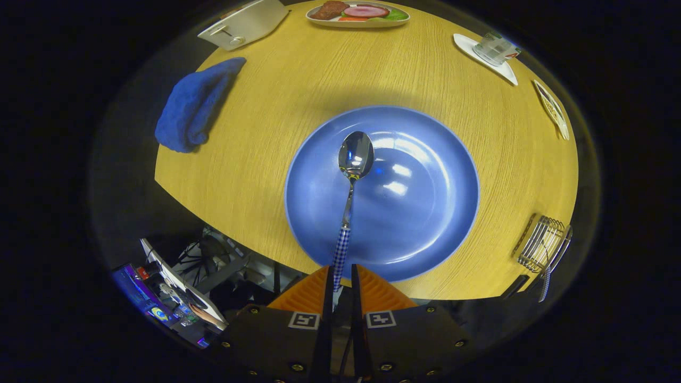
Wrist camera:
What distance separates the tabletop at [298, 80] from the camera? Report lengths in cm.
17.1 centimetres
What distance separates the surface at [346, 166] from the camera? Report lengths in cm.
15.7 centimetres
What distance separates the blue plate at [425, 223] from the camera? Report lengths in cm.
17.9 centimetres
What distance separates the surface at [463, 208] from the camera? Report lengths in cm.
15.9 centimetres
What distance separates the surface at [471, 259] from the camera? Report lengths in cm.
18.4 centimetres
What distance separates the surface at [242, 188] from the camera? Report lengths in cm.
20.3 centimetres
